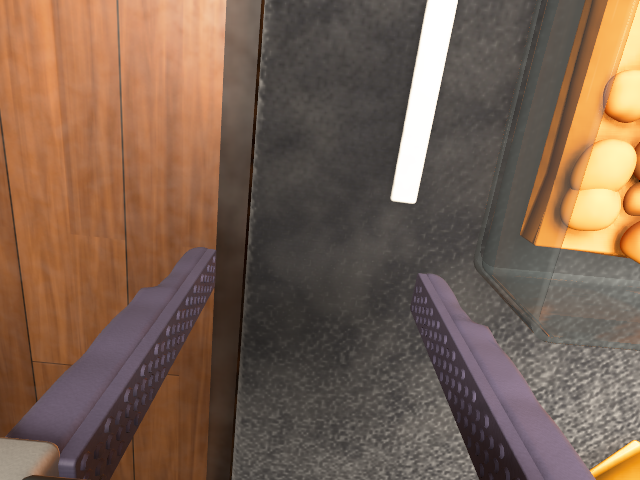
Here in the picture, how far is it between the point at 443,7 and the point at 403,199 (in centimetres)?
11.5

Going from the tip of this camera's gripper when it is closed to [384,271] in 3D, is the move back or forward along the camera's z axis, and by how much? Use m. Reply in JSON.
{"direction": "forward", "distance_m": 0.132}

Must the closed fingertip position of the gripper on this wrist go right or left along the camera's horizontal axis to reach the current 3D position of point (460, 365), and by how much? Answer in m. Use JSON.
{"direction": "right", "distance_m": 0.041}

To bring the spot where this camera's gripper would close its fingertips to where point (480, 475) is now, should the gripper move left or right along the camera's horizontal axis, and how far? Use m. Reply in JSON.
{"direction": "right", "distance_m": 0.039}

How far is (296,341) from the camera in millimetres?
319

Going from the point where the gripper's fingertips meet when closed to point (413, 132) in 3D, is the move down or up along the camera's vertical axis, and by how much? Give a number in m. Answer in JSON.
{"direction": "up", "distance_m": 0.085}

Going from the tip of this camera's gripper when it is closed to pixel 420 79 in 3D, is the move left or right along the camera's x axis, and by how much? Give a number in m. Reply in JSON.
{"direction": "right", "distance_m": 0.063}

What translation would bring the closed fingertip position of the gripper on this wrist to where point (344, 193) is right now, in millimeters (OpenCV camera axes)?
(18, -48, 113)

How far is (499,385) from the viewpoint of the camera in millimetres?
102

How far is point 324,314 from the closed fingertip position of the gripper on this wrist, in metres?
0.149

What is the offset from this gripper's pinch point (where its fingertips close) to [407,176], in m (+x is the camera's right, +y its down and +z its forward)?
(0.060, -0.058, 0.104)

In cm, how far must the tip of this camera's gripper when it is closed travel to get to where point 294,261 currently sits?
13.0

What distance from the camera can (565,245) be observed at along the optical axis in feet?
0.858

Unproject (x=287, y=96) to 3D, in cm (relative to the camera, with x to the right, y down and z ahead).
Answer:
(-2.0, -9.0, 25.9)

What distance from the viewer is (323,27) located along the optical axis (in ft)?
0.808

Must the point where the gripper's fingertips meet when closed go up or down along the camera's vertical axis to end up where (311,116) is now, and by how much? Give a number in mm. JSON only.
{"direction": "up", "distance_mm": 95}

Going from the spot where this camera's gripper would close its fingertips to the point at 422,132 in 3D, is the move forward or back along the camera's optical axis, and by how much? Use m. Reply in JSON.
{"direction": "forward", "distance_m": 0.095}

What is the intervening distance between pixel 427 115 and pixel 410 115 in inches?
0.42

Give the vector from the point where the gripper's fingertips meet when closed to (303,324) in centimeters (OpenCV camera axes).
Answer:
(-1.1, 4.8, 14.6)
